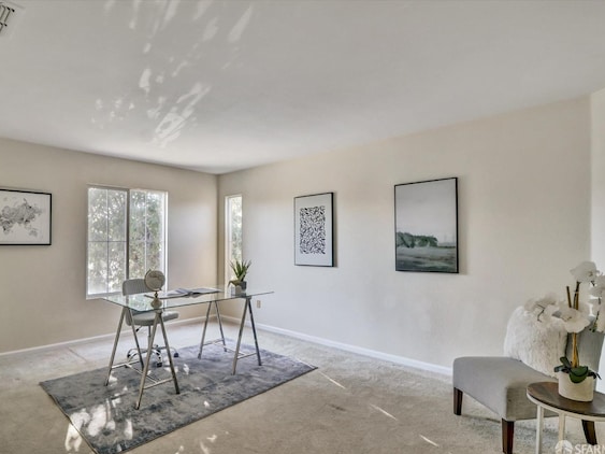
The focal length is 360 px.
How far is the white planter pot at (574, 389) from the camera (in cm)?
179.1
